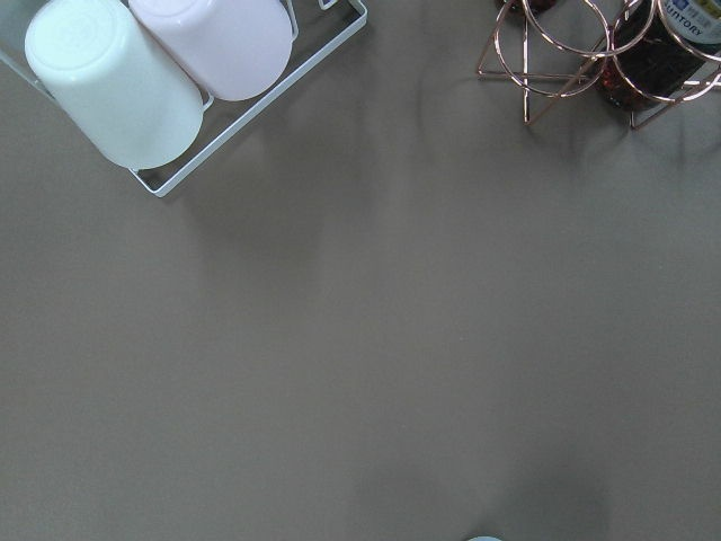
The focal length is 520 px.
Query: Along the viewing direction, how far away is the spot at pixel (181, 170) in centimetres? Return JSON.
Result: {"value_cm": 41.0}
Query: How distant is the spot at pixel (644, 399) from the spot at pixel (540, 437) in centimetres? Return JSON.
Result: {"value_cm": 9.0}
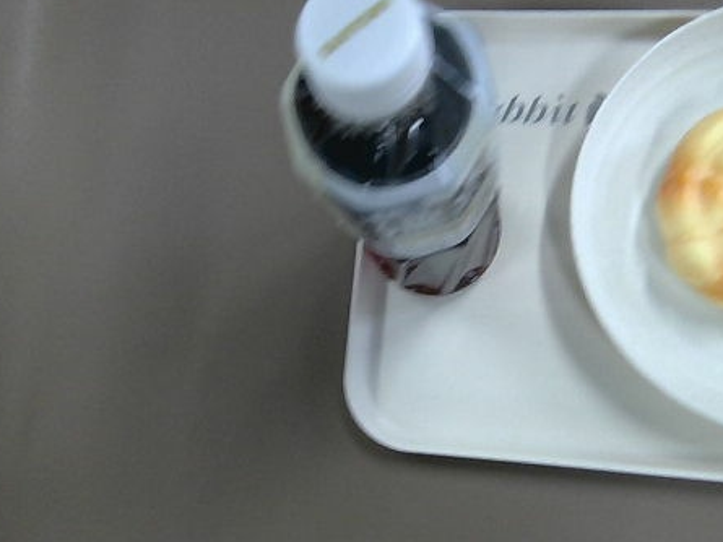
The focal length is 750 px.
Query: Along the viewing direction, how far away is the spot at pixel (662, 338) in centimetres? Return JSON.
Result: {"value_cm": 33.1}
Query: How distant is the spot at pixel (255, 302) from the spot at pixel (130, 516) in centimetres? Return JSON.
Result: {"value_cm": 12.0}
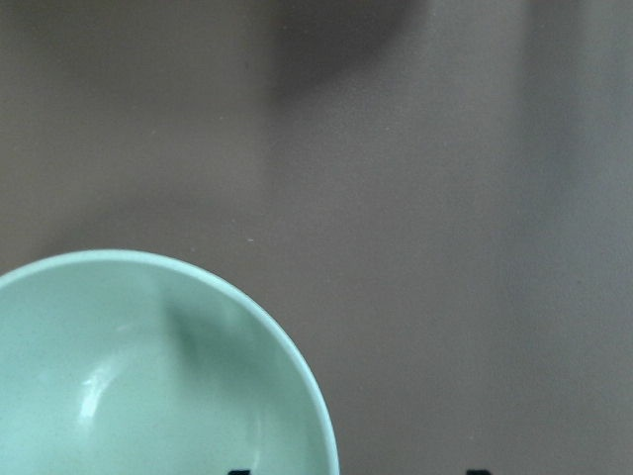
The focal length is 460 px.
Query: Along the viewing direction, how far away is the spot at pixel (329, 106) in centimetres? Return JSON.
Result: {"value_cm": 19.6}
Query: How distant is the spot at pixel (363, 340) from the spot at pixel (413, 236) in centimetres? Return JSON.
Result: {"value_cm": 4.8}
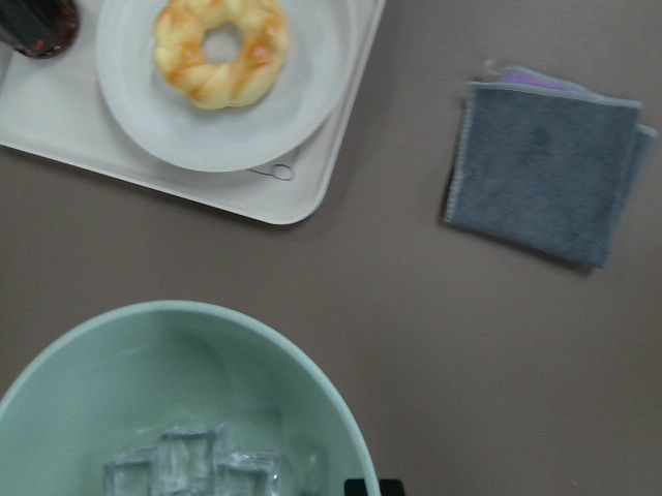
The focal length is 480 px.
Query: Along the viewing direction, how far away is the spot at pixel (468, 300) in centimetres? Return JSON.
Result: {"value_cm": 35.9}
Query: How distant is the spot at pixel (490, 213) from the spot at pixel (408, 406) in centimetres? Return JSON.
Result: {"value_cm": 15.8}
